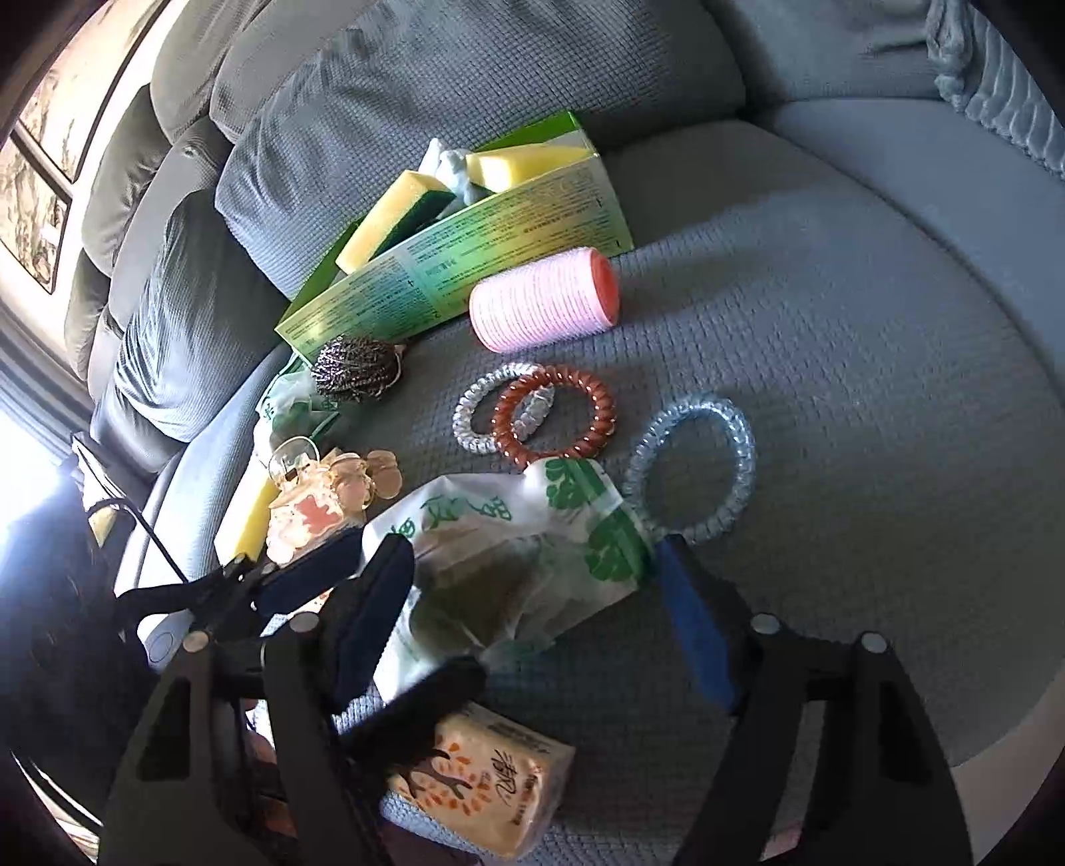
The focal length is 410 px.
With the gripper opened to 0.08 meters, will the pink ribbed hair roller at pixel (x=567, y=296) fit between the fingers?
Options: No | Yes
Yes
What's the as-the-crow-flies distance from the sofa seat at pixel (x=826, y=542) to the pink ribbed hair roller at pixel (x=567, y=296)?
Options: 0.08 meters | 0.04 meters | 0.15 meters
0.15 meters
Camera-to-box at pixel (x=419, y=284) range?
Options: 0.25 meters | 0.86 meters | 0.57 meters | 0.38 meters
0.25 meters
